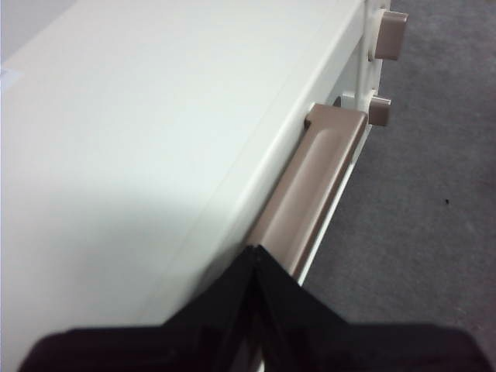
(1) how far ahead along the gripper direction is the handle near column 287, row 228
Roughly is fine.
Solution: 2 centimetres
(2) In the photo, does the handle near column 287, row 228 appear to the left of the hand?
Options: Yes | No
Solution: No
